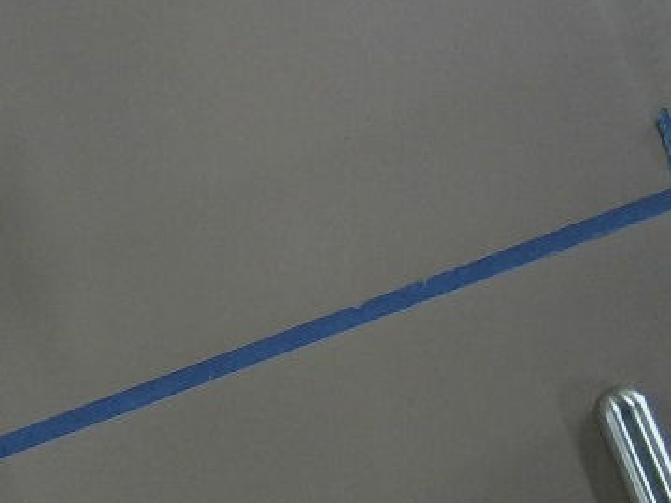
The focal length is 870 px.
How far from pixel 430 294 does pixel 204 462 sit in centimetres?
13.1

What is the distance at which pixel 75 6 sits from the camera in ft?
1.39

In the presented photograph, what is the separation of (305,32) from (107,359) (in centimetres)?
18.4

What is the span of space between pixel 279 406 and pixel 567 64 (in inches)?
8.41

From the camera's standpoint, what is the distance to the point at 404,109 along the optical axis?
42.2 cm

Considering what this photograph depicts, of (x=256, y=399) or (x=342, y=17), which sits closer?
(x=256, y=399)

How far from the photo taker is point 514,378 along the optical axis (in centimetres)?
40.5

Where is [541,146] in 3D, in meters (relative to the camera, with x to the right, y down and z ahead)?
(0.097, -0.050, 0.421)

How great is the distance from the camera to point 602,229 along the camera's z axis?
41.6 centimetres

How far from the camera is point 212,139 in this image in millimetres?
417

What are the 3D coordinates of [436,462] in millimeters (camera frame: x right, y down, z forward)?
(46, 96, 399)

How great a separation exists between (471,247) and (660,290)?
0.09 metres

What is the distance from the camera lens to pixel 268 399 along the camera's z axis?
1.314ft

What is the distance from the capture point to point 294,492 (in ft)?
1.30

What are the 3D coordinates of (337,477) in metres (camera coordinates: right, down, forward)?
(0.001, 0.103, 0.397)

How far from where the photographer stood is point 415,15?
0.43 meters

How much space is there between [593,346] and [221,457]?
17.9 centimetres

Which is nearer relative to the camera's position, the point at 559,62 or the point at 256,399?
the point at 256,399

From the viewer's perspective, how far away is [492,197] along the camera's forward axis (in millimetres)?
417
